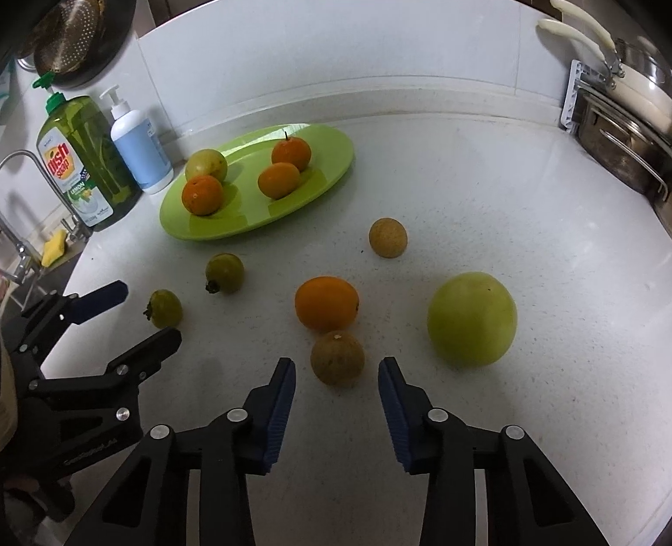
Input: Find out if the spot at pixel (148,374) is farther than 18 cm from the camera
Reply YES or NO.
Output: NO
Input: How much depth separates the spot at pixel (484,299) from the spot at pixel (309,125)? Answer in a sentence.
Output: Relative to the camera, the spot at pixel (309,125) is deeper than the spot at pixel (484,299) by 20.1 cm.
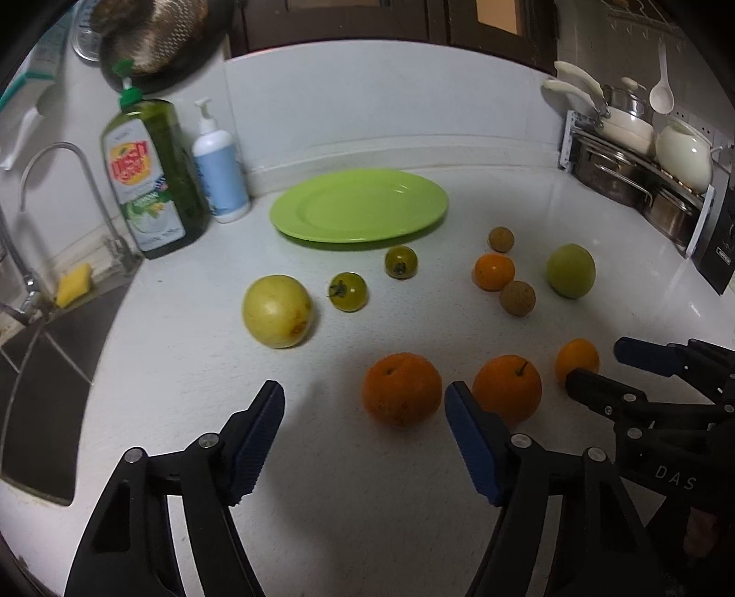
Input: Find out if the spot at pixel (245,370) is farther than 31 cm from the camera
Reply YES or NO.
Output: NO
Input: How much depth separates the spot at pixel (421,525) from the spot at pixel (235,194)? Answer in a sentence.
Output: Relative to the camera, the spot at pixel (235,194) is deeper than the spot at pixel (421,525) by 22.9 cm.
